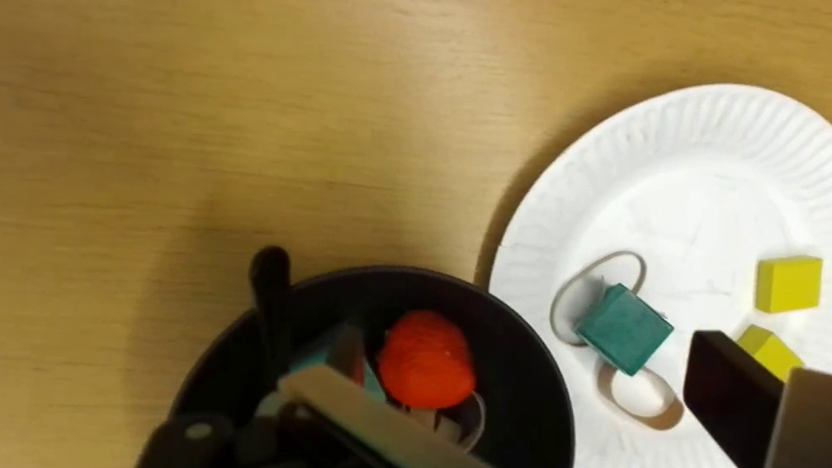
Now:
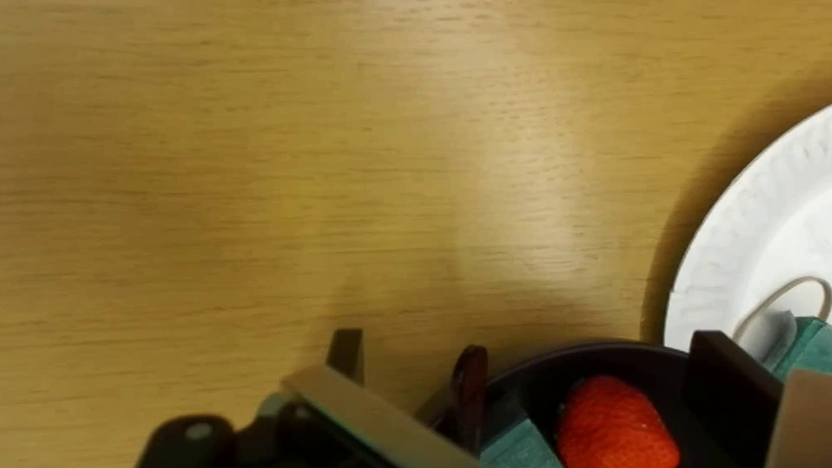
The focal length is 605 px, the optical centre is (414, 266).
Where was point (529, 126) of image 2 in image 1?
[389, 80]
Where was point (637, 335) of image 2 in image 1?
[471, 282]
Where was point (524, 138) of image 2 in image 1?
[383, 90]
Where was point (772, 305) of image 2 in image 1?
[593, 272]
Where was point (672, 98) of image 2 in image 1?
[521, 74]
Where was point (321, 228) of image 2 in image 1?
[187, 145]
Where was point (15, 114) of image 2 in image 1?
out of view
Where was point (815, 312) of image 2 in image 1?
[629, 283]
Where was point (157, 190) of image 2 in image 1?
[34, 88]
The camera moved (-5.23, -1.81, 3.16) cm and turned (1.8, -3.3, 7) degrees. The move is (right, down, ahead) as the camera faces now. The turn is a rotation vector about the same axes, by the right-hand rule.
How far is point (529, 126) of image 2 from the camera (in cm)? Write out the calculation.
Match in image 1: (389, 80)
Lens distortion: small
Without the rotation = (389, 80) rotated by (-1.8, 3.3, -7) degrees = (403, 103)
Parallax in x = 403 - 529 = -126 px
Pixels from centre = 403 - 414 = -11 px
Depth = (focal length × move right - pixels from centre × move ahead) / parallax = (605 × (-5.23) - (-11) × 3.16) / (-126) = (-3164.15 - (-34.76)) / (-126) = -3129.39 / (-126) = 24.8 cm
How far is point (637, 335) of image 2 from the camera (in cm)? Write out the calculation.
Match in image 1: (471, 282)
Lens distortion: small
Without the rotation = (471, 282) rotated by (-1.8, 3.3, -7) degrees = (509, 292)
Parallax in x = 509 - 637 = -128 px
Pixels from centre = 509 - 414 = 95 px
Depth = (focal length × move right - pixels from centre × move ahead) / parallax = (605 × (-5.23) - 95 × 3.16) / (-128) = (-3164.15 - 300.2) / (-128) = -3464.35 / (-128) = 27.1 cm
